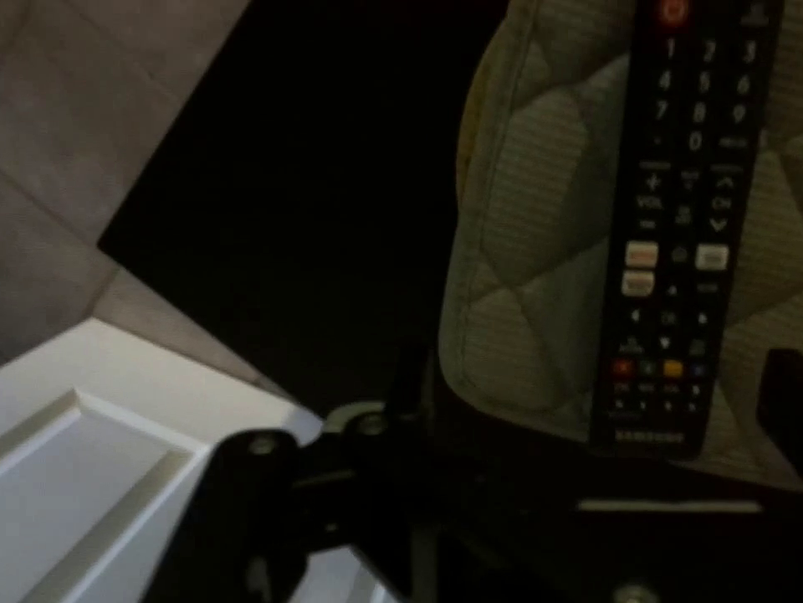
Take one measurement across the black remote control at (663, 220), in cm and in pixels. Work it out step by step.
True span ≈ 4.2 cm
Edges: (613, 213), (740, 233)
Span in the image = √((740 − 613)² + (233 − 213)²) = 129 px
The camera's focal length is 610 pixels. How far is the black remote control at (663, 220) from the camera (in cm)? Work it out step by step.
Distance from the camera = focal length × true span ÷ span in the image = 610 × 4.2 ÷ 129 = 19.9 cm
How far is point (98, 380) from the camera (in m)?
0.99
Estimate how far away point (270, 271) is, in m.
0.26
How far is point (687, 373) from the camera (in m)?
0.22
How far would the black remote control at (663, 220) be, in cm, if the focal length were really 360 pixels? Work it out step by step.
Distance from the camera = focal length × true span ÷ span in the image = 360 × 4.2 ÷ 129 = 11.7 cm
